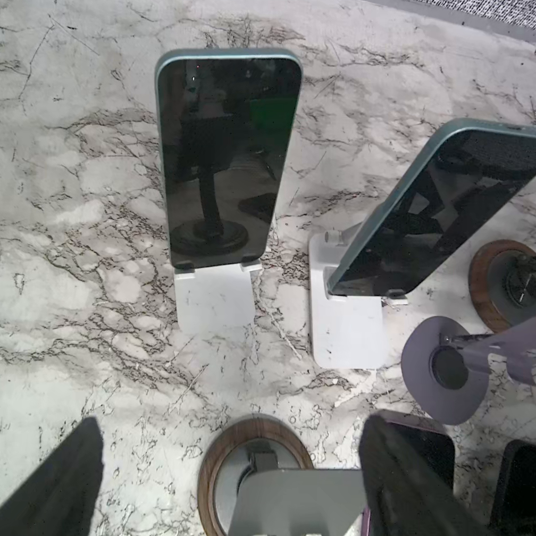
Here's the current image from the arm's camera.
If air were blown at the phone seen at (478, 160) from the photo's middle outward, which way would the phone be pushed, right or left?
Right.
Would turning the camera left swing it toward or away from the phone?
Away from.
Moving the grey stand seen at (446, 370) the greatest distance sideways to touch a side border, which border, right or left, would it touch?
Left.
